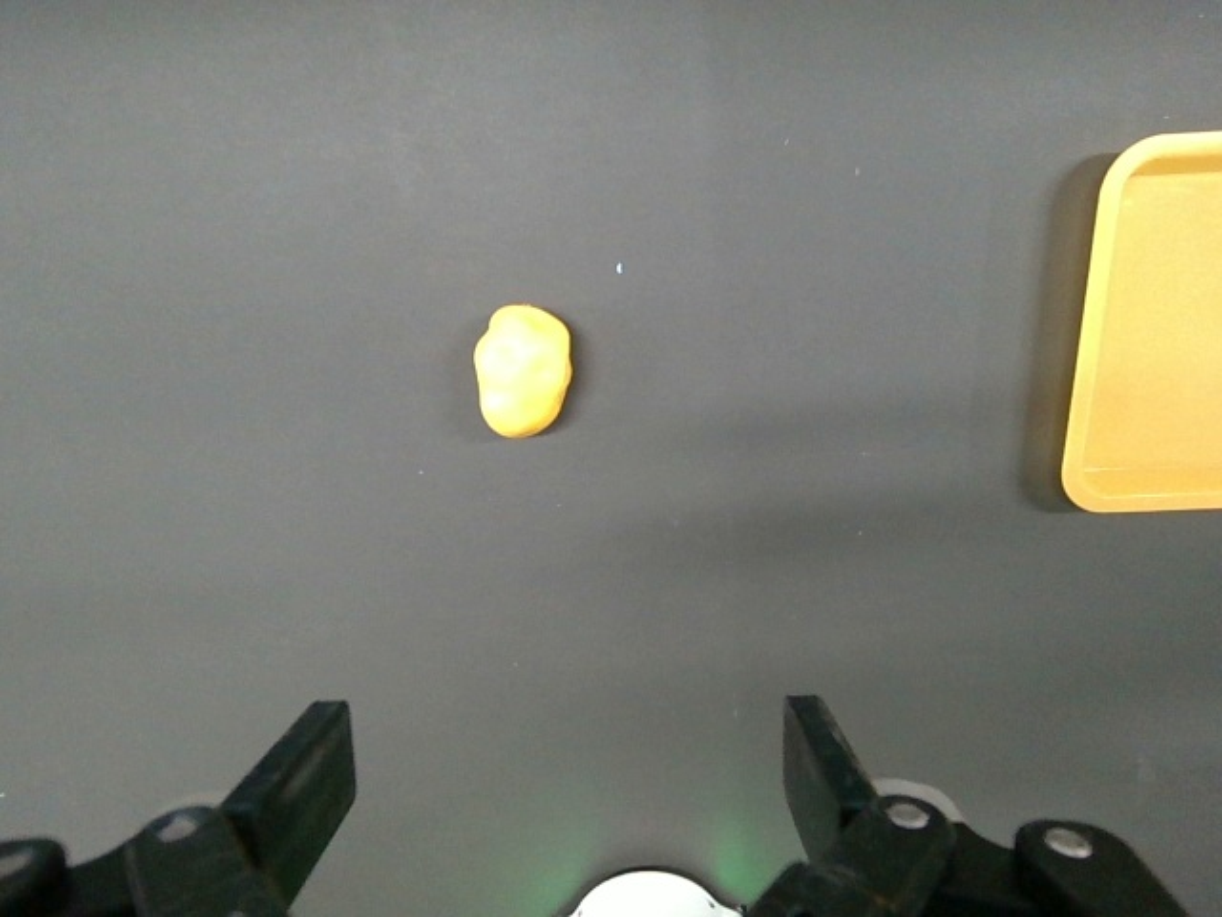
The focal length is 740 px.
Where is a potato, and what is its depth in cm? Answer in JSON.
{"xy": [520, 373], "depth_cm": 50.5}
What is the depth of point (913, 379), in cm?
55.5
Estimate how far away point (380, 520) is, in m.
0.59
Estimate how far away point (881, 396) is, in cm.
55.9
